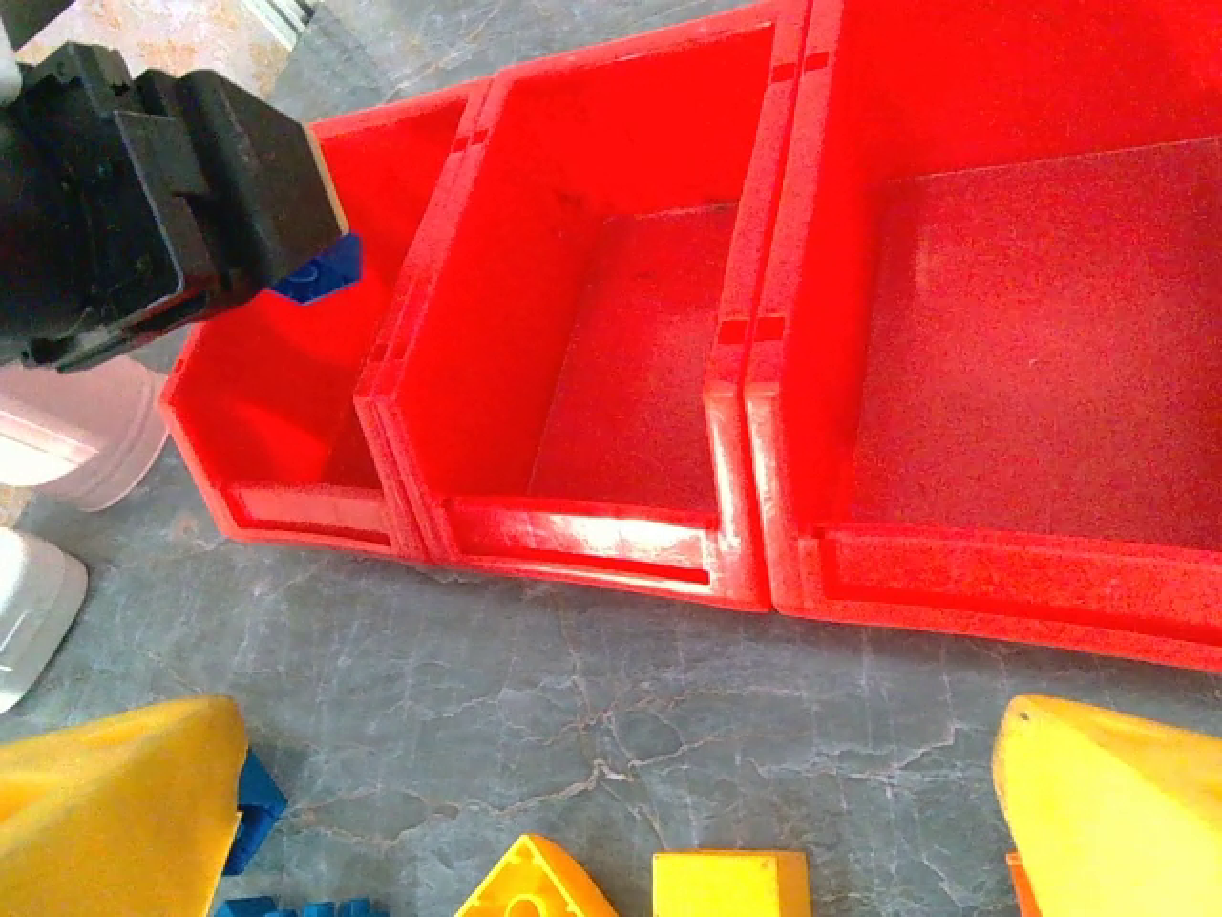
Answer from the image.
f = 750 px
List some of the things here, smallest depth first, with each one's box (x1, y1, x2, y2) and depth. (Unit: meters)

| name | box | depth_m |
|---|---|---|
| red plastic bin | [747, 0, 1222, 671] | 0.229 |
| red plastic bin | [367, 2, 810, 609] | 0.303 |
| red plastic bin | [162, 80, 489, 560] | 0.322 |
| clear plastic container | [0, 357, 166, 512] | 0.392 |

